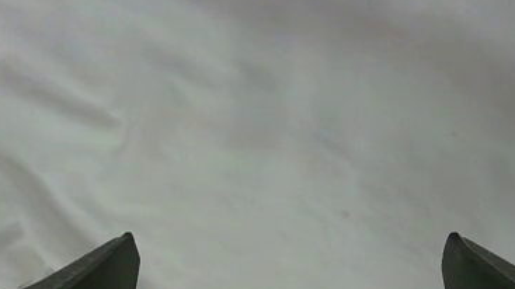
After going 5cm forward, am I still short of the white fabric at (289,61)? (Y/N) Y
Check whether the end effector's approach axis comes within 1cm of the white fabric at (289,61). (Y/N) N
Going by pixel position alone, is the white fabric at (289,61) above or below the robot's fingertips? above
